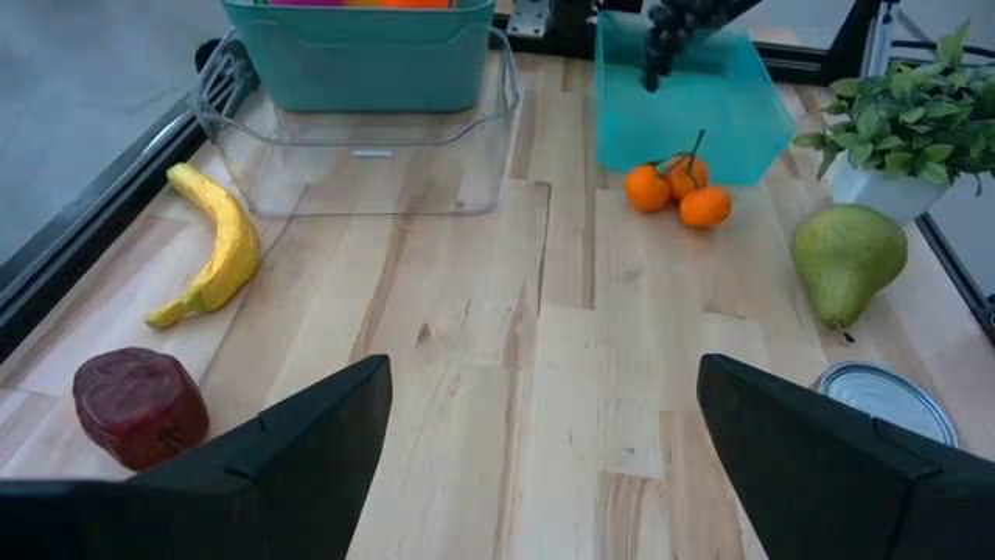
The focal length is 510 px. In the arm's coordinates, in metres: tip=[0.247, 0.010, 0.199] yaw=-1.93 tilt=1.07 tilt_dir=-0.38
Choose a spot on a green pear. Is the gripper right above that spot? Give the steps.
Green pear: at (848, 243)
Spot straight below the gripper: below the image
Offset right in the image ≈ 0.259 m
Offset up in the image ≈ 0.216 m
Image right, in the arm's axes = (cos(yaw), sin(yaw)) = (cos(-1.93), sin(-1.93)) = (-0.352, -0.936)
Image up, in the arm's axes = (-sin(yaw), cos(yaw)) = (0.936, -0.352)
Move = offset right × image right + offset up × image up = 0.259 × (-0.352, -0.936) + 0.216 × (0.936, -0.352) = (0.111, -0.318) m
Goal = tip + move = (0.247, 0.010) + (0.111, -0.318) = (0.358, -0.308) m
Distance to move = √(0.111² + (-0.318)²) = 0.337 m
Lined up (within 0.02 m)? 0.337 ≥ 0.02, so no
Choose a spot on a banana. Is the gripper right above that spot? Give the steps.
Banana: at (226, 273)
Spot straight below the gripper: below the image
Offset right in the image ≈ -0.209 m
Offset up in the image ≈ 0.195 m
Image right, in the arm's axes = (cos(yaw), sin(yaw)) = (cos(-1.93), sin(-1.93)) = (-0.352, -0.936)
Image up, in the arm's axes = (-sin(yaw), cos(yaw)) = (0.936, -0.352)
Move = offset right × image right + offset up × image up = -0.209 × (-0.352, -0.936) + 0.195 × (0.936, -0.352) = (0.256, 0.127) m
Goal = tip + move = (0.247, 0.010) + (0.256, 0.127) = (0.503, 0.137) m
Distance to move = √(0.256² + 0.127²) = 0.286 m
Lined up (within 0.02 m)? 0.286 ≥ 0.02, so no
